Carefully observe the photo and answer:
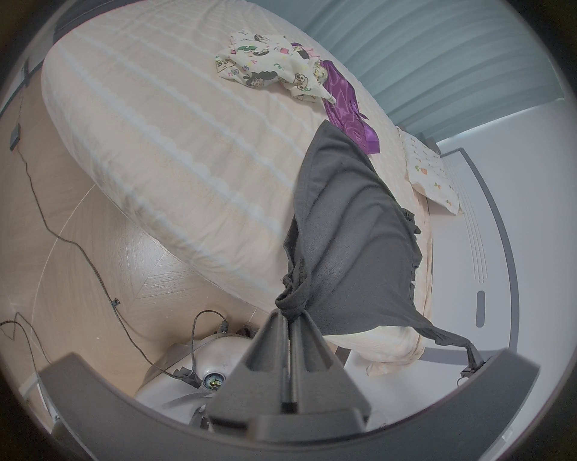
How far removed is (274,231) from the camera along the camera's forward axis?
0.204 m

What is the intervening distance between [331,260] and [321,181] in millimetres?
135

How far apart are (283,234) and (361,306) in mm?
204

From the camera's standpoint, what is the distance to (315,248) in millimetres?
228

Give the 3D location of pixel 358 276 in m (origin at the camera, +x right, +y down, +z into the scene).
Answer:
(0.136, 0.089, 0.277)

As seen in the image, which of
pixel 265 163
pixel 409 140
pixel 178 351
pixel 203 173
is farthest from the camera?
pixel 409 140

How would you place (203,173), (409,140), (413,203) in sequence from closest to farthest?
(203,173) → (413,203) → (409,140)

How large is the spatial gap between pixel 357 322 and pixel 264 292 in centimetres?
18.9

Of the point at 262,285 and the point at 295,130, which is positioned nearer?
the point at 262,285

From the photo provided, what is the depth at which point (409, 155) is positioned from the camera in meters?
0.724

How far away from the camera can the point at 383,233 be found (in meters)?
0.360

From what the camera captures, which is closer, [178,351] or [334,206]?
[334,206]

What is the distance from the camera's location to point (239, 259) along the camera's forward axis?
18.0 cm

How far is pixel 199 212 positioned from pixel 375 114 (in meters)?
0.993

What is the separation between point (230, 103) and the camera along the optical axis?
20.4 cm

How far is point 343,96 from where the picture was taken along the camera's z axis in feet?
1.138

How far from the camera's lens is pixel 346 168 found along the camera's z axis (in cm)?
30.3

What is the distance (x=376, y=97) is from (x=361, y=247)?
163.7cm

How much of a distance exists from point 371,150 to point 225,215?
0.442 m

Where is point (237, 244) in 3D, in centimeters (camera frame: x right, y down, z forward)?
(-6.0, 1.7, 17.9)

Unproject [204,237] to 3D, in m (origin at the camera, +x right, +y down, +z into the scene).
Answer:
(-0.095, 0.008, 0.164)

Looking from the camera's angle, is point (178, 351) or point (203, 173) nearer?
point (203, 173)

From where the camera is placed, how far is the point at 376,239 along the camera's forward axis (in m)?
0.335
